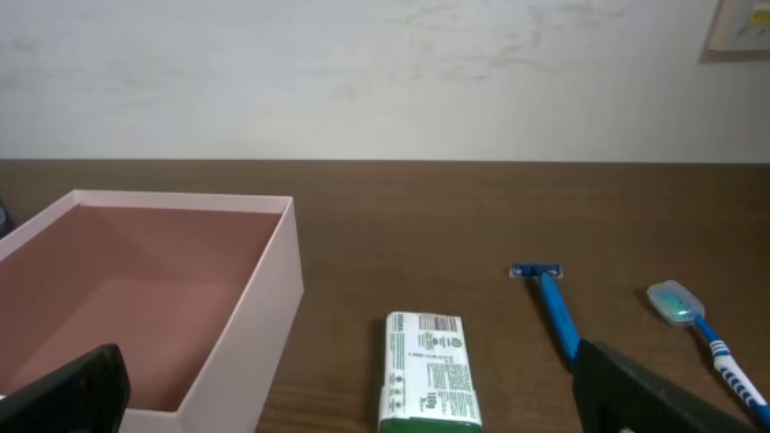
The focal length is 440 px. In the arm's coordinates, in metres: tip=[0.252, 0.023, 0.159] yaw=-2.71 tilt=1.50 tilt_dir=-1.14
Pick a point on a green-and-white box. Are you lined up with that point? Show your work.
Green-and-white box: pixel (429, 379)
Spot straight below the gripper: below the picture
Offset right in the picture ≈ 0.047 m
Offset up in the picture ≈ 0.116 m
Picture right, in the arm's axes = (cos(yaw), sin(yaw)) = (cos(-2.71), sin(-2.71)) = (-0.908, -0.418)
Picture up, in the arm's axes = (-sin(yaw), cos(yaw)) = (0.418, -0.908)
Move = offset right · picture right + offset up · picture up = 0.047 · (-0.908, -0.418) + 0.116 · (0.418, -0.908) = (0.006, -0.125) m
New position = tip + move = (0.252, 0.023) + (0.006, -0.125) = (0.258, -0.102) m
Length of the move = √(0.006² + (-0.125)²) = 0.125 m
Lined up (within 0.02 m)? 0.125 ≥ 0.02, so no
